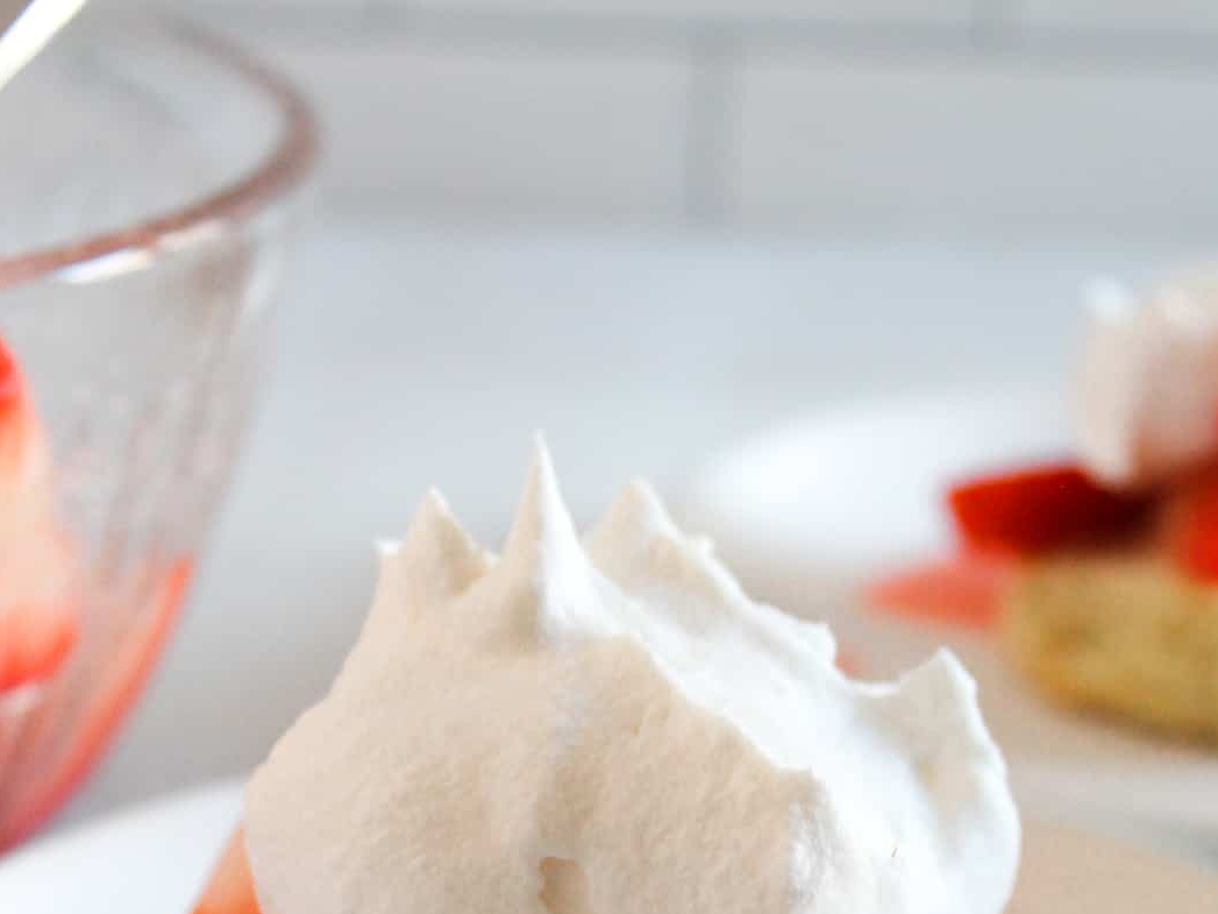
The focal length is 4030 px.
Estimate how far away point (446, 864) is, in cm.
34.6
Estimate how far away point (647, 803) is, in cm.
34.7
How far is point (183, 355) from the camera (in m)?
0.444
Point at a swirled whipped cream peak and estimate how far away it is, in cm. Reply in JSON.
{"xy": [629, 812], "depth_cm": 34.7}
